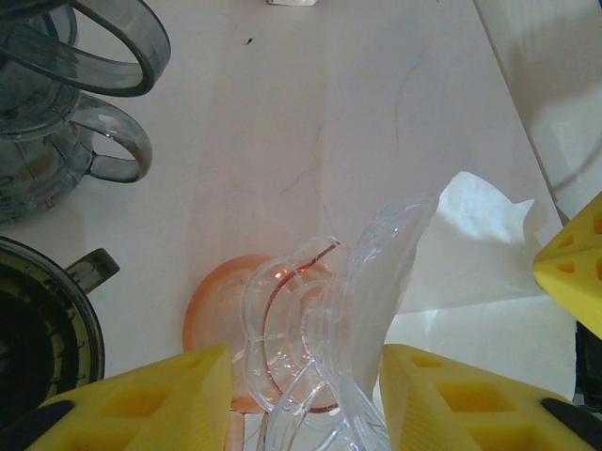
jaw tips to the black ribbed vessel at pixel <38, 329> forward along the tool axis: 2.1 inches
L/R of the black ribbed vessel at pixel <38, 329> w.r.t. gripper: left
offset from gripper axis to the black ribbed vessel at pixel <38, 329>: 4.6 inches left and 1.5 inches down
